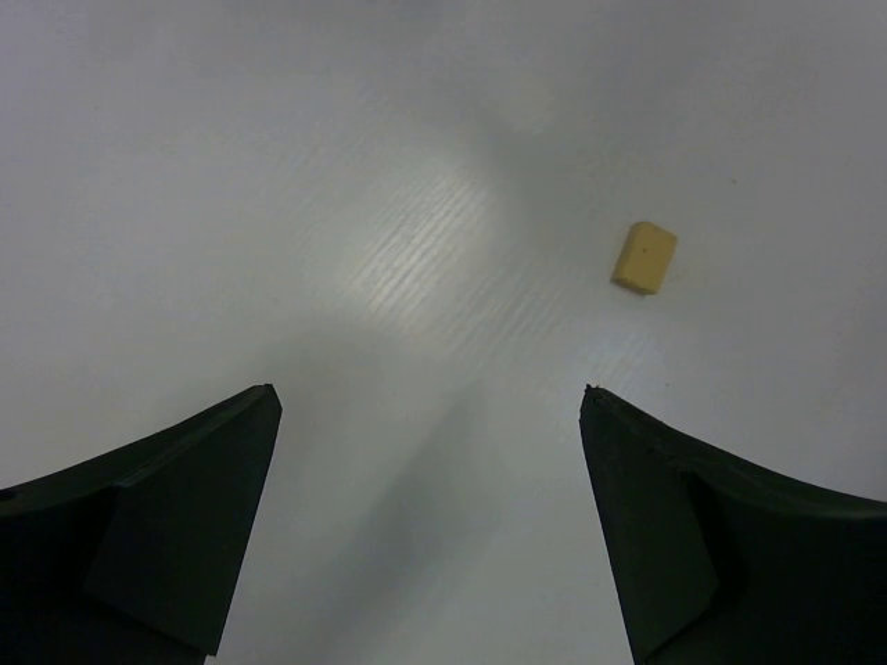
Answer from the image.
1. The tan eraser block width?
2.5 centimeters
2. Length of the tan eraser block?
3.5 centimeters
